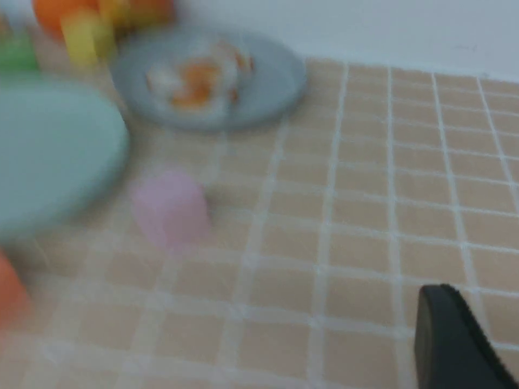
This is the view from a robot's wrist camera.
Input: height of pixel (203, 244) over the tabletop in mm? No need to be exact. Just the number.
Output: 0
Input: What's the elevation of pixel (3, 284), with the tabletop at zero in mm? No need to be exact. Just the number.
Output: 15
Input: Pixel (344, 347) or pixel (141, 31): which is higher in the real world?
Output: pixel (141, 31)
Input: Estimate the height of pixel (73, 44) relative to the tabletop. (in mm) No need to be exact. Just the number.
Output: 32
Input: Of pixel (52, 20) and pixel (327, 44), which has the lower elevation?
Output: pixel (327, 44)
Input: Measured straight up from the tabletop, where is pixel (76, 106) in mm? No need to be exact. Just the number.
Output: 17
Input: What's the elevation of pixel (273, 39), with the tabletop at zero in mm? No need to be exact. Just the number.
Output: 19
